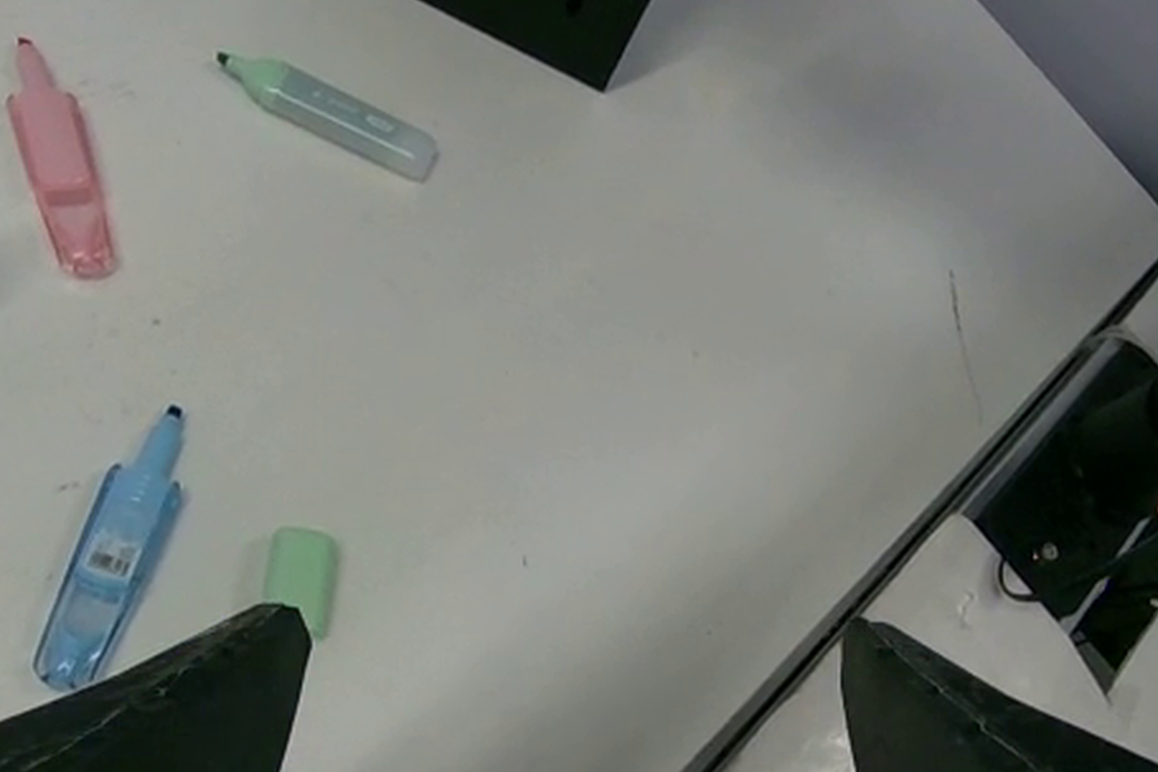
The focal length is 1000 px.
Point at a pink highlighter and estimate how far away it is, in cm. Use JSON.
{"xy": [59, 158], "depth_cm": 39.7}
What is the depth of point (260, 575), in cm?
38.3
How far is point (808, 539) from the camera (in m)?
0.485
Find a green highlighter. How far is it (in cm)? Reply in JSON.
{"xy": [328, 118], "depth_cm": 45.3}
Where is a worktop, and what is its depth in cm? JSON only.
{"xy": [633, 361], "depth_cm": 48.1}
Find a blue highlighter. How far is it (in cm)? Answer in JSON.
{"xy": [110, 577], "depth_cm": 35.0}
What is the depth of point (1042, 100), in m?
0.683
